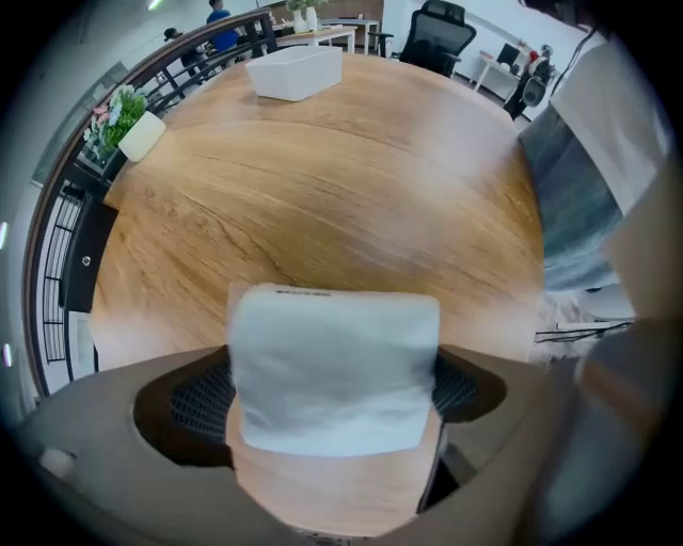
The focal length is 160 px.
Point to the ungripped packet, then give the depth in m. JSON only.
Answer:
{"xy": [333, 367], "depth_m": 0.079}

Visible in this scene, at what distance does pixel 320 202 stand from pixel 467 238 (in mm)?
156

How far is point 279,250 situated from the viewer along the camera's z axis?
0.459 ft

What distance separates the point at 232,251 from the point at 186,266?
6.5 centimetres

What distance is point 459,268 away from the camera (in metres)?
0.135

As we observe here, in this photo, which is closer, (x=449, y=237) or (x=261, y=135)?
(x=449, y=237)

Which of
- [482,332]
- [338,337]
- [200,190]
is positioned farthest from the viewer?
[200,190]

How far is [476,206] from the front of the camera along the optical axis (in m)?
0.147

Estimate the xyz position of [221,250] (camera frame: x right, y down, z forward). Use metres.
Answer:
(-0.116, -0.021, 0.141)

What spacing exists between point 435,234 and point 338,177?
0.113 metres

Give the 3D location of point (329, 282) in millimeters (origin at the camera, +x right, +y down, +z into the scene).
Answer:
(-7, 9, 134)

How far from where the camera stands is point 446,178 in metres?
0.153

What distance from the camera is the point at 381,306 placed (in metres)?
0.086

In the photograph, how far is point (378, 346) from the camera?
81 millimetres

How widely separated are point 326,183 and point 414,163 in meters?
0.107

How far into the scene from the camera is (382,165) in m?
0.156

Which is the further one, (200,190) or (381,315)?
(200,190)

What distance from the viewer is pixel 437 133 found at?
169mm
